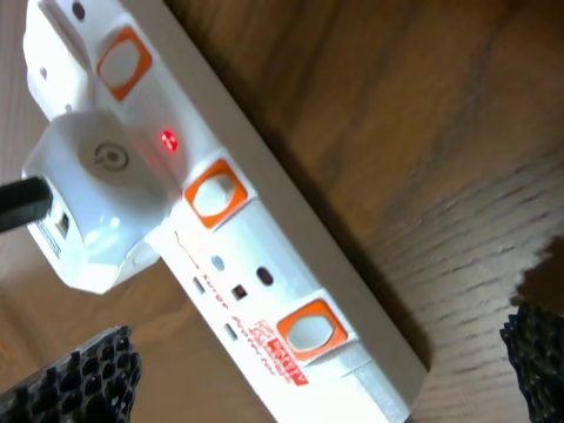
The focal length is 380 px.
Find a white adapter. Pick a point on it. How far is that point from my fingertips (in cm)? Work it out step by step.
Where the fingertips would meet: at (305, 349), depth ≈ 9.5 cm
White adapter: at (152, 159), depth ≈ 12.0 cm
Forward = object depth − fingertip depth = 12.0 − 9.5 = 2.5 cm
Right of the fingertips ≈ -4.8 cm
Down from the fingertips ≈ -5.1 cm
Straight-line distance = √(forward² + right² + down²) = √(2.5² + (-4.8)² + (-5.1)²) = 7.4 cm
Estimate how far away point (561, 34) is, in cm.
7.4
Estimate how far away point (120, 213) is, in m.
0.109
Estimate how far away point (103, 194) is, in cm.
10.6
